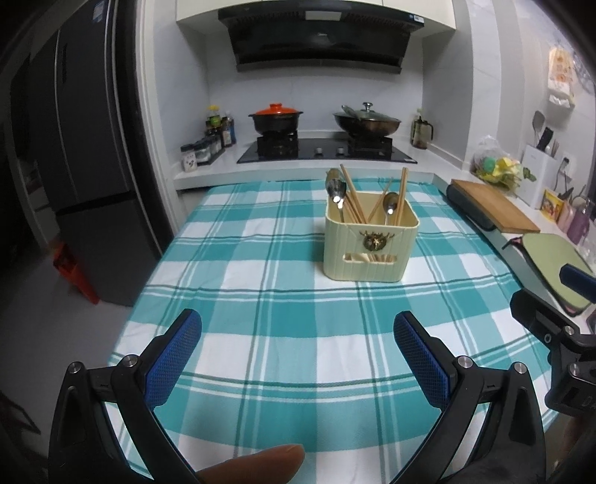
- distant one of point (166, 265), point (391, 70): point (391, 70)
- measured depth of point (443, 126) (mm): 895
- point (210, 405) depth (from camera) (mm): 238
